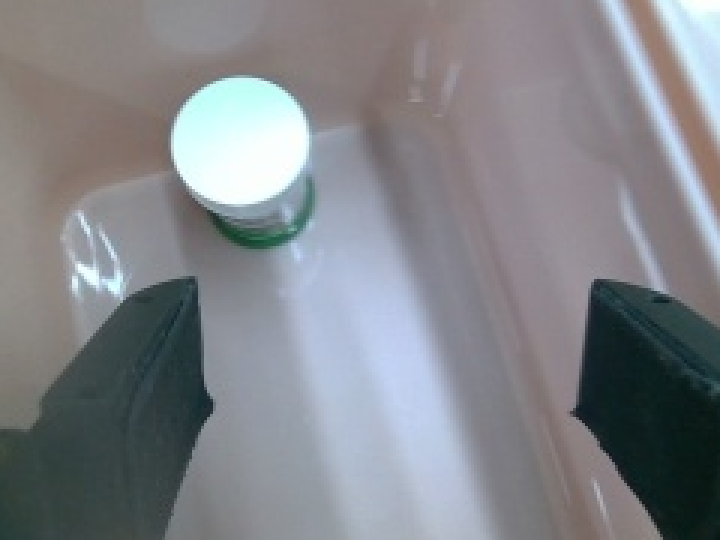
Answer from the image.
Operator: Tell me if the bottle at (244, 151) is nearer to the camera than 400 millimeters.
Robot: Yes
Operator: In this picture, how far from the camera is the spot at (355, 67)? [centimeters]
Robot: 21.6 centimeters
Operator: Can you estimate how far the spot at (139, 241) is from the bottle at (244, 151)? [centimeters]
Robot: 7.7 centimeters
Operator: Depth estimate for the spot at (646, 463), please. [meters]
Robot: 0.086 meters
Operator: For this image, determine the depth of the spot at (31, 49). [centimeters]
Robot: 16.3 centimeters
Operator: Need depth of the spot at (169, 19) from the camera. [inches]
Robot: 6.7 inches
